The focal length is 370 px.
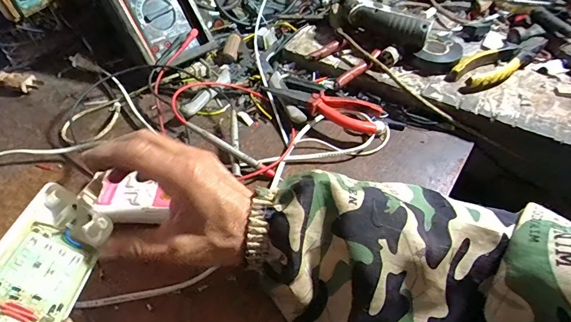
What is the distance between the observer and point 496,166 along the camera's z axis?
0.472 meters

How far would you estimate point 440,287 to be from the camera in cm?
29.5

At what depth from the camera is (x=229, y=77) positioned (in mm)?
514

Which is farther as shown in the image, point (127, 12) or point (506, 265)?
point (127, 12)

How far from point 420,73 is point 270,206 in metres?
0.330

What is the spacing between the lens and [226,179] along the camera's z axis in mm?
288

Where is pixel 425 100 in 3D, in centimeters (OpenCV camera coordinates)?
(17.9, -7.7, 47.4)

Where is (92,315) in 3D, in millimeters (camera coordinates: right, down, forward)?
(-162, 130, 312)

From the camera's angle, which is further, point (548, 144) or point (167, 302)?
point (548, 144)

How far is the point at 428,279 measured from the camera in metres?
0.289

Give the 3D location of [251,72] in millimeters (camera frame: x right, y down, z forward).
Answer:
(-48, -126, 531)

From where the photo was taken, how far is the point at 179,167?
261 millimetres

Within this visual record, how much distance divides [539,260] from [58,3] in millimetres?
646

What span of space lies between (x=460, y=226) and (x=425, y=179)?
0.451 feet

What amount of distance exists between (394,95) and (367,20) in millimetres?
119

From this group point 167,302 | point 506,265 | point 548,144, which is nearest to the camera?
point 506,265

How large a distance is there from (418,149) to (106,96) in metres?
0.419

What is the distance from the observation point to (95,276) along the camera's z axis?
33.8cm

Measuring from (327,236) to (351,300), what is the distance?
1.98 inches

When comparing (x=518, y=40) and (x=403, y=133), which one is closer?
(x=403, y=133)

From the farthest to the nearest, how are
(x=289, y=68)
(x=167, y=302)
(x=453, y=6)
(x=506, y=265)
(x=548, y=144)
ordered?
(x=453, y=6)
(x=289, y=68)
(x=548, y=144)
(x=167, y=302)
(x=506, y=265)

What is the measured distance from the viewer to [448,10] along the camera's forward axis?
62.9 cm

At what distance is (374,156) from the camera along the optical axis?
44.5 cm
